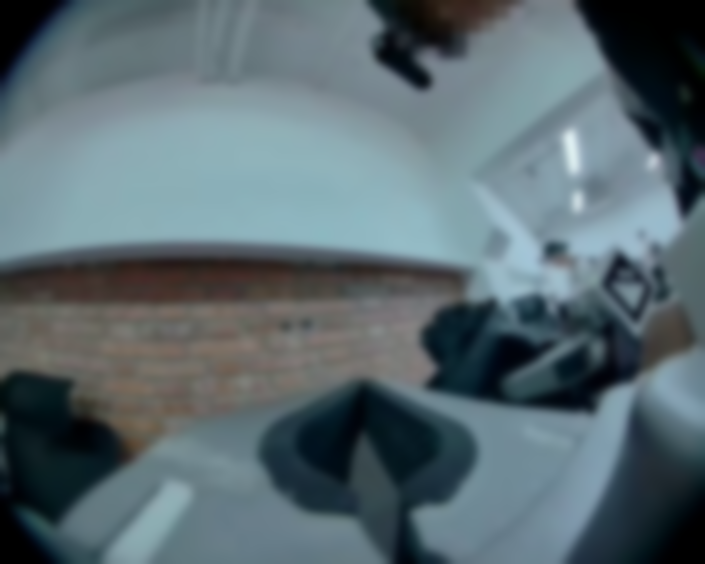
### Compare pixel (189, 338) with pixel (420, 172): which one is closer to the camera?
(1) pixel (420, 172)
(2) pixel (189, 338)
2

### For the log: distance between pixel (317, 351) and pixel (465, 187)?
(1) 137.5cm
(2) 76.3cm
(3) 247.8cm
1

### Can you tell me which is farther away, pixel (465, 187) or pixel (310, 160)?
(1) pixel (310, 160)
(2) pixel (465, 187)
2

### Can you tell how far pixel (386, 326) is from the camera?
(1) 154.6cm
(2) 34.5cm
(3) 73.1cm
3

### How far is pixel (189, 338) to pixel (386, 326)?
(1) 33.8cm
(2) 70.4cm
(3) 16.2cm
2

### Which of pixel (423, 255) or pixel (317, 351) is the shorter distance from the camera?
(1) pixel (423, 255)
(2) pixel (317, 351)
2

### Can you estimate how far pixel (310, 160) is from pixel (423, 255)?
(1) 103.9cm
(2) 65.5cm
2

